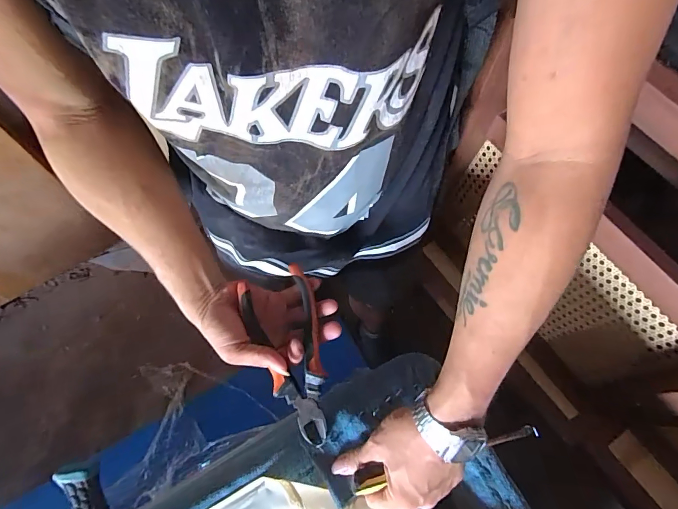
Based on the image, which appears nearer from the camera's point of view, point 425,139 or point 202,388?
point 425,139

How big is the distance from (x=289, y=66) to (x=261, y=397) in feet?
3.469

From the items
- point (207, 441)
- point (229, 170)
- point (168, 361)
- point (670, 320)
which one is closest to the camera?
point (229, 170)

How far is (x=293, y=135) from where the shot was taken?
273 millimetres

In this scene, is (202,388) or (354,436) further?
(202,388)

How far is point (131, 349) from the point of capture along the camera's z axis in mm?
1194

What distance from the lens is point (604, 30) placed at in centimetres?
17.7

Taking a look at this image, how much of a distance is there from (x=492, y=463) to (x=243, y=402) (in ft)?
2.919

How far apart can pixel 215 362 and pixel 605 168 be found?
109.4 cm

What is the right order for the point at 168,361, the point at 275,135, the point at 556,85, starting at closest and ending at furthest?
1. the point at 556,85
2. the point at 275,135
3. the point at 168,361

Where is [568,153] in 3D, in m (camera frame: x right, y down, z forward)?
(0.135, -0.059, 0.225)

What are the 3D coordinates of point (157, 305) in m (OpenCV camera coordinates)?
(-0.585, 0.163, 1.233)

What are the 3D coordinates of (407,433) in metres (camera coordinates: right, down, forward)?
(0.057, 0.149, 0.319)

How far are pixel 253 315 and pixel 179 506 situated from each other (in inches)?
35.02

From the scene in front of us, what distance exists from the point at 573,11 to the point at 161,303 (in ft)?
4.222

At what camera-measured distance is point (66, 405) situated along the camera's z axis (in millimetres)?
1133

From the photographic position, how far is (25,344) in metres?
1.196

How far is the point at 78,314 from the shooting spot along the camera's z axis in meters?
1.240

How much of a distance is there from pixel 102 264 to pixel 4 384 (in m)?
0.438

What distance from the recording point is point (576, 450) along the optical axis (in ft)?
2.306

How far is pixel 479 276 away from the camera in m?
0.280

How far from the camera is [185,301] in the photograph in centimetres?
38.2

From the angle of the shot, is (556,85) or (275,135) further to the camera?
(275,135)
